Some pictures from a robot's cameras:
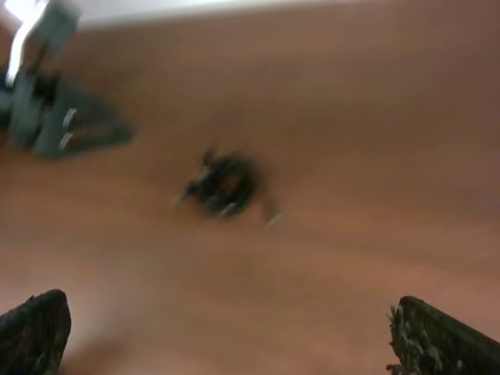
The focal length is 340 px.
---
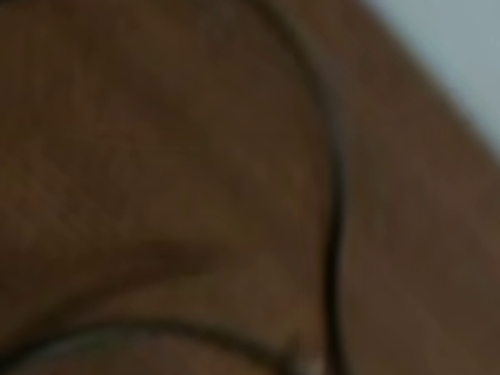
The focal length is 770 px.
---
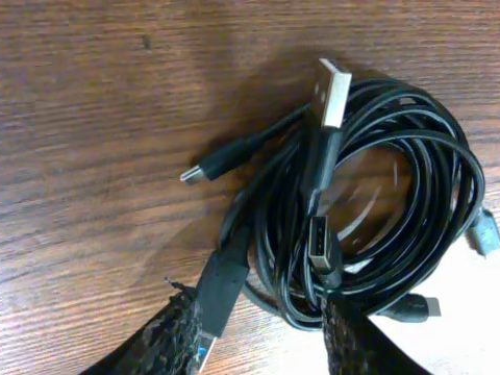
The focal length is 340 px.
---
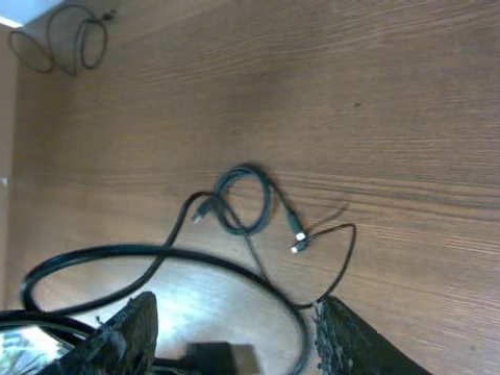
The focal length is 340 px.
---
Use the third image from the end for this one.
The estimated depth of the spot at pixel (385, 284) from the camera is 9.8 in.
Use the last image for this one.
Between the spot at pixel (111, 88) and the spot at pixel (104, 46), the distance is 3.7 in.
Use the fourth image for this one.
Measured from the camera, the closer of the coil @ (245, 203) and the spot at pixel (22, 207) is the coil @ (245, 203).
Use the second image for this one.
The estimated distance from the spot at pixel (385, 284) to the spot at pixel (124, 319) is 3.3 in.
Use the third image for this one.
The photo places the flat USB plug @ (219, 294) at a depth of 4.5 in.
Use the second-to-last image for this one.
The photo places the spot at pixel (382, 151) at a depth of 5.2 in.
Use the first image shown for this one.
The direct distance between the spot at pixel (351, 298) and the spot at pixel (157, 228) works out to 11.5 in.
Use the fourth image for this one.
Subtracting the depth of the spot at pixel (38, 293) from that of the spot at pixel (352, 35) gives -16.0 in.
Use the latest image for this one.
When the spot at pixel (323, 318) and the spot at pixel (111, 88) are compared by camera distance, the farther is the spot at pixel (111, 88).
